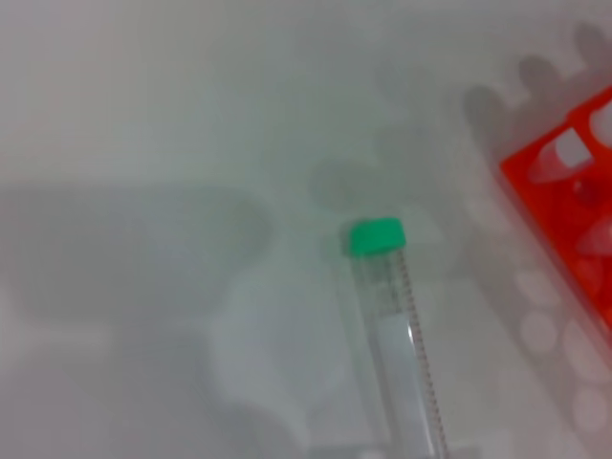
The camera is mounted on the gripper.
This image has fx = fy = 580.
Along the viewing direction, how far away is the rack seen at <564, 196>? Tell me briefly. Estimated at 24.8 cm.
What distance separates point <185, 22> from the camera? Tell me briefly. Somewhere near 25.1 cm.
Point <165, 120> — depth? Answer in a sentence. It's about 23.7 cm away.
